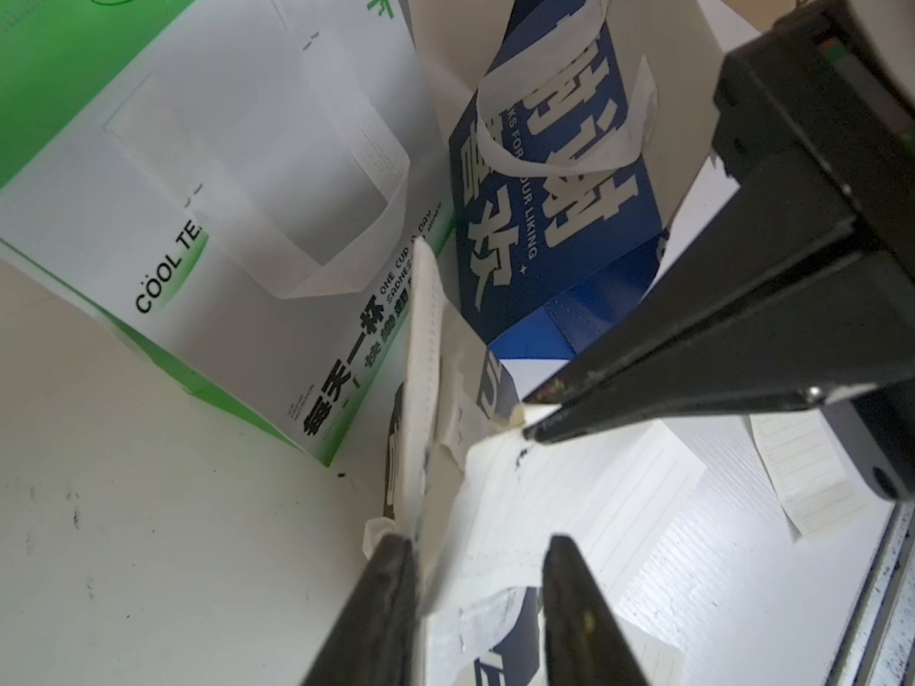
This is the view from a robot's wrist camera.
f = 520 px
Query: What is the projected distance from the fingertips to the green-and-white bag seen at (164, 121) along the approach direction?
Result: ~12.6 cm
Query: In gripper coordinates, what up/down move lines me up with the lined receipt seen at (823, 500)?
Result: 24.9 cm down
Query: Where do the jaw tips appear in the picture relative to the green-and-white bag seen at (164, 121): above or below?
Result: Below
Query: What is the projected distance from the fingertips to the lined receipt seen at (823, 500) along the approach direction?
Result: ~22.5 cm
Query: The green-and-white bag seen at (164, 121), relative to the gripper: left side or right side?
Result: Left
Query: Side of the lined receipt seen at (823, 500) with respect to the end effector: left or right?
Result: Right
